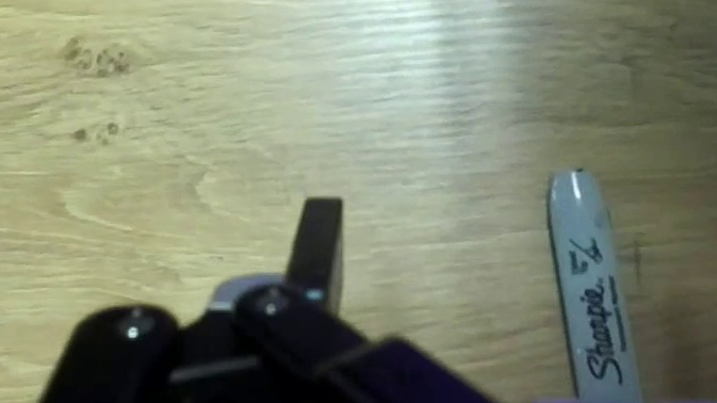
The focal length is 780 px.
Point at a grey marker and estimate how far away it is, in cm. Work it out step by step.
Position in the image: (580, 219)
Edges: (560, 294), (619, 284)
Span in pixels = √((619 - 560)² + (294 - 284)²) = 60 px
Physical span ≈ 1.9 cm
Depth = focal length · physical span / span in pixels = 780 · 1.9 / 60 = 24.7 cm
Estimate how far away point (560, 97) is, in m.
0.27
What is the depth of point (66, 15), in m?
0.28
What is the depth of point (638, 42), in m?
0.27
